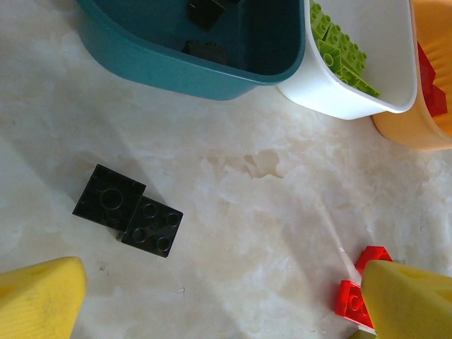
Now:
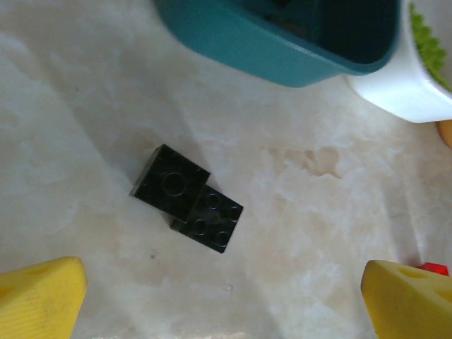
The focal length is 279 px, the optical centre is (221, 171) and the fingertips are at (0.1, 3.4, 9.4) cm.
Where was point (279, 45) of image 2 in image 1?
[192, 68]
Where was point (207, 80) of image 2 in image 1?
[142, 103]
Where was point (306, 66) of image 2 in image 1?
[223, 82]
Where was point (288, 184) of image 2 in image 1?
[230, 188]
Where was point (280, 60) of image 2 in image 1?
[199, 79]
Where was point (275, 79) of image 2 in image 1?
[204, 95]
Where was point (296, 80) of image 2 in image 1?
[221, 94]
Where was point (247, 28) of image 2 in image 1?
[157, 57]
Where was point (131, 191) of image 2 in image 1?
[73, 210]
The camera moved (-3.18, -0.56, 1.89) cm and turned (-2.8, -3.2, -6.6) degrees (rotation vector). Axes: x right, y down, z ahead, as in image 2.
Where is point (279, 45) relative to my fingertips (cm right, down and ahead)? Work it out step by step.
Same point in image 1: (192, 68)
Lens distortion: small
With the camera's turn undone = (192, 68) rotated by (2.8, 3.2, 6.6) degrees = (220, 51)
Disparity in x = 220 − 279 = -59 px
Pixels from centre = 220 − 221 = -1 px
Depth = (focal length × move right − pixels from centre × move ahead) ÷ disparity = (279 × (-3.18) − (-1) × 1.89) ÷ (-59) = (-887.22 − (-1.89)) ÷ (-59) = -885.33 ÷ (-59) = 15.0 cm
Right of the camera = (x − centre x) × depth ÷ focal length = (279 − 221) × 15.0 ÷ 279 = 3.1 cm
Down from the camera = (y − centre y) × depth ÷ focal length = (45 − 171) × 15.0 ÷ 279 = -6.8 cm
Offset = (right, down, depth) − fingertips = (3.1, -6.8, 15.0) − (0.1, 3.4, 9.4) = (3.0, -10.2, 5.6) cm
Would the fingertips close on that exact spot? no
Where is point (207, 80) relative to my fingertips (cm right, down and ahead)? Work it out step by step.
Same point in image 1: (142, 103)
Lens distortion: small
With the camera's turn undone = (142, 103) rotated by (2.8, 3.2, 6.6) degrees = (167, 82)
Disparity in x = 167 − 207 = -40 px
Pixels from centre = 167 − 221 = -54 px
Depth = (focal length × move right − pixels from centre × move ahead) ÷ disparity = (279 × (-3.18) − (-54) × 1.89) ÷ (-40) = (-887.22 − (-102.06)) ÷ (-40) = -785.16 ÷ (-40) = 19.6 cm
Right of the camera = (x − centre x) × depth ÷ focal length = (207 − 221) × 19.6 ÷ 279 = -1.0 cm
Down from the camera = (y − centre y) × depth ÷ focal length = (80 − 171) × 19.6 ÷ 279 = -6.4 cm
Offset = (right, down, depth) − fingertips = (-1.0, -6.4, 19.6) − (0.1, 3.4, 9.4) = (-1.1, -9.8, 10.2) cm
Would the fingertips close on that exact spot? no
